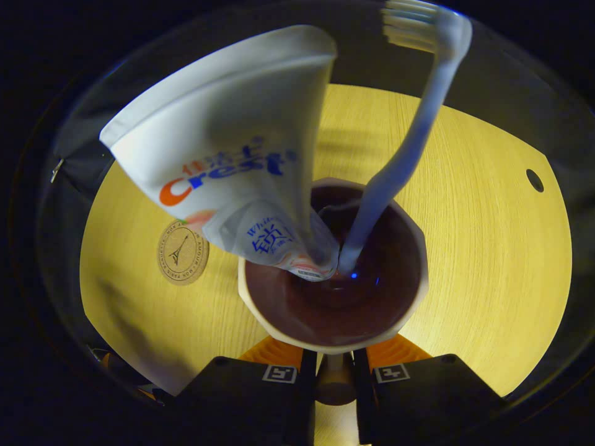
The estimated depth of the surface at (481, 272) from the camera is 5.6 in.
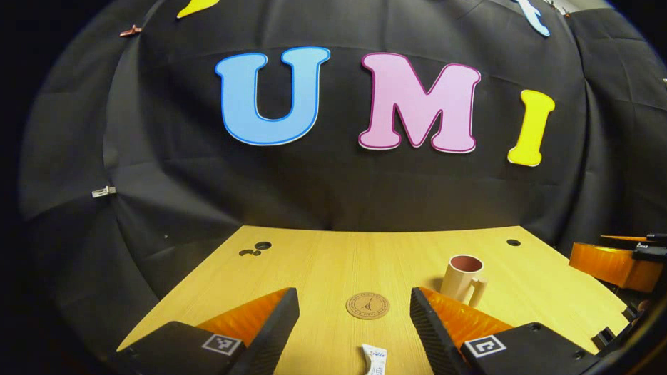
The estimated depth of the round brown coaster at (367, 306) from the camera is 15.6 in.
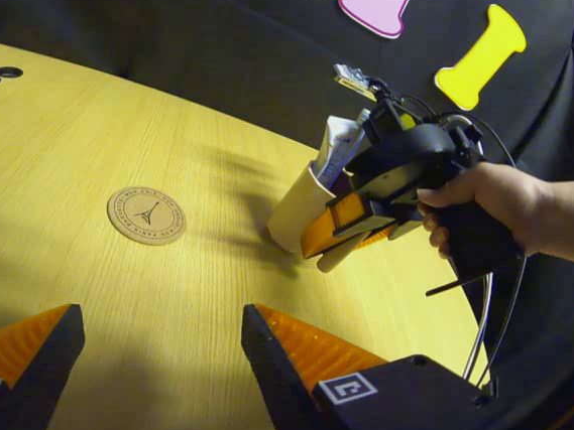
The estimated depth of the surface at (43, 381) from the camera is 2.9 in.
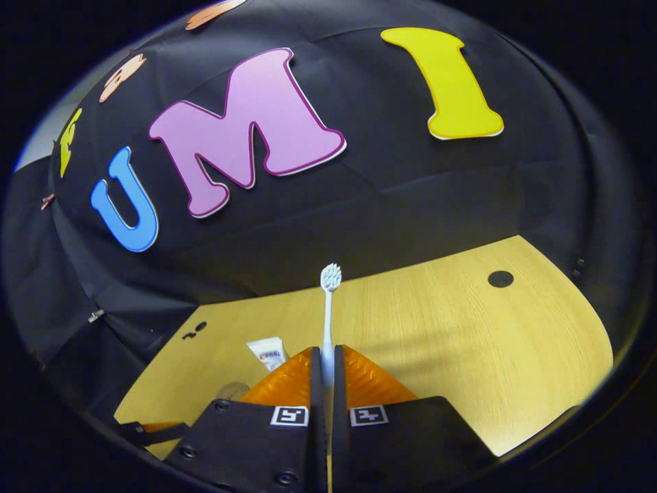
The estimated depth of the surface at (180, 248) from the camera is 19.8 in.
